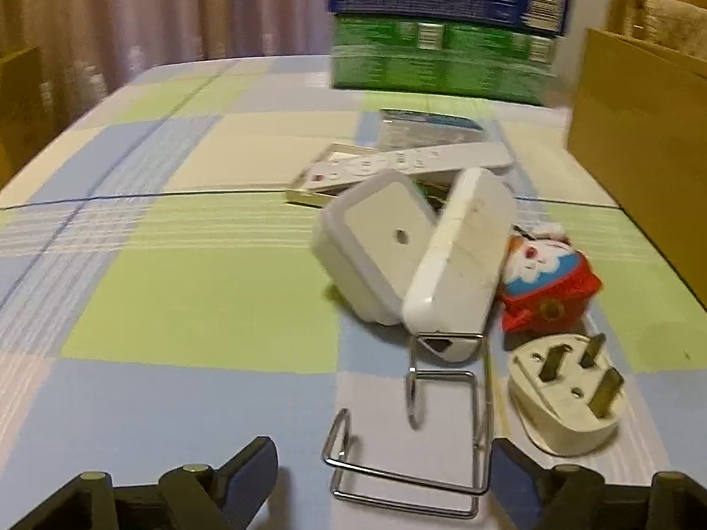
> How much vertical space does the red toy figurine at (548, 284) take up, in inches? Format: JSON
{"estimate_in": 1.8}
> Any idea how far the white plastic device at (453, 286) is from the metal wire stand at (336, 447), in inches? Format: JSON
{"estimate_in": 3.4}
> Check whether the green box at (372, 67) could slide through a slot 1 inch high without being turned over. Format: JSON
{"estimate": false}
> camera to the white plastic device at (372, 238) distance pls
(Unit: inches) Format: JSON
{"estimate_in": 8.1}
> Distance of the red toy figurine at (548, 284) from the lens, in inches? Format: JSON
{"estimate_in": 7.9}
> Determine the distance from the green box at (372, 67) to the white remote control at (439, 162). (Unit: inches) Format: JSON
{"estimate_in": 10.2}
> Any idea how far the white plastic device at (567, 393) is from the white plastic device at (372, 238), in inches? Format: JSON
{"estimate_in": 4.2}
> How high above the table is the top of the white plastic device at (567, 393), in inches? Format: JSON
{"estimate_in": 1.4}
